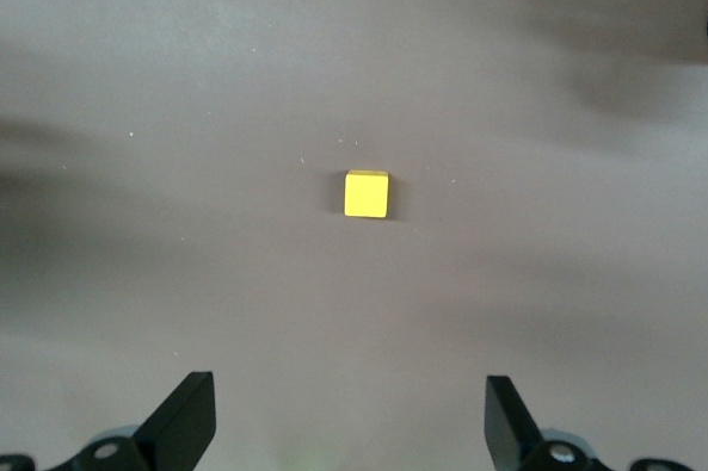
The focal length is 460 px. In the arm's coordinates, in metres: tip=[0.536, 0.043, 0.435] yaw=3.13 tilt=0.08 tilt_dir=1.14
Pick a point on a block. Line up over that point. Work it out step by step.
Block: pixel (367, 193)
Spot straight below the gripper: (383, 207)
Offset right in the picture ≈ -0.018 m
Offset up in the picture ≈ 0.017 m
Picture right, in the arm's axes = (cos(yaw), sin(yaw)) = (cos(3.13), sin(3.13)) = (-1.000, 0.012)
Picture up, in the arm's axes = (-sin(yaw), cos(yaw)) = (-0.012, -1.000)
Move = offset right × picture right + offset up × picture up = -0.018 × (-1.000, 0.012) + 0.017 × (-0.012, -1.000) = (0.018, -0.017) m
New position = tip + move = (0.536, 0.043) + (0.018, -0.017) = (0.554, 0.026) m
Distance to move = √(0.018² + (-0.017)²) = 0.025 m
Lined up before moving (within 0.02 m)? 0.025 ≥ 0.02, so no
